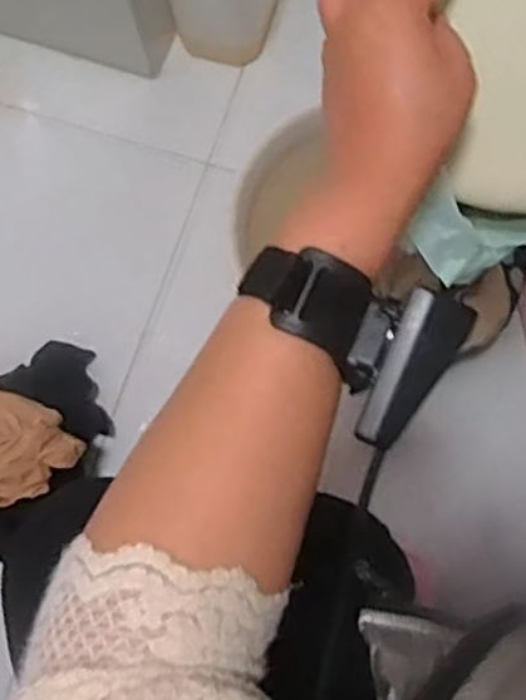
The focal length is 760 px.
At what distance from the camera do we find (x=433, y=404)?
84.6cm

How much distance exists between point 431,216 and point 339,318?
93 mm

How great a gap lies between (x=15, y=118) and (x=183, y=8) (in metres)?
0.256

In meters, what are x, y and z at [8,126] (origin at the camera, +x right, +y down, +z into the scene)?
(-0.311, -0.276, 0.937)

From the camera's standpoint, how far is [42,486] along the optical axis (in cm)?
72.4

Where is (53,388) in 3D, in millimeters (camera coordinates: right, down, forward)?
(-212, 36, 805)

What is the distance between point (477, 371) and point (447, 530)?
0.174 m

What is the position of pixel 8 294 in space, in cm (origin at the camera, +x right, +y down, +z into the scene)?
(-29.0, -6.6, 89.5)

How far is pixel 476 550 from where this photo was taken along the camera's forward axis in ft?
2.736

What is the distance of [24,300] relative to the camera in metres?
0.892

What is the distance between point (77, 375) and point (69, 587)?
0.570 meters

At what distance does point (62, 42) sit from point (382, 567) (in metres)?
0.729

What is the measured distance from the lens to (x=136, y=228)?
917mm

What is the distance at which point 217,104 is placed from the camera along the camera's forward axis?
36.59 inches

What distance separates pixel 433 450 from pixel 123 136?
528 millimetres

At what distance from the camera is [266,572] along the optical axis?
28.0 cm

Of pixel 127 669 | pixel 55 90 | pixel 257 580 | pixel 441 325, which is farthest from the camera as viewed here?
pixel 55 90

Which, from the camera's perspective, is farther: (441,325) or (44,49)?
(44,49)

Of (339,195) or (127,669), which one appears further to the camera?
(339,195)

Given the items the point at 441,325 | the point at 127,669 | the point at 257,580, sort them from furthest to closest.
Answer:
the point at 441,325, the point at 257,580, the point at 127,669

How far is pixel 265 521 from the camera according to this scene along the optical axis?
0.279 metres

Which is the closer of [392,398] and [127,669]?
[127,669]

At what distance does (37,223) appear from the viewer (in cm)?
92.2
